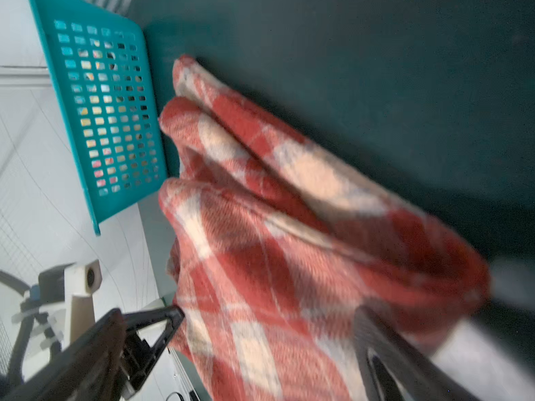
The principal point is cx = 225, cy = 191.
1. How is the plaid positioned relative to the gripper's fingertips? Answer with x, y, z in centimeters, where the camera axes are x right, y down, z forward.
(3.1, -2.7, 1.5)
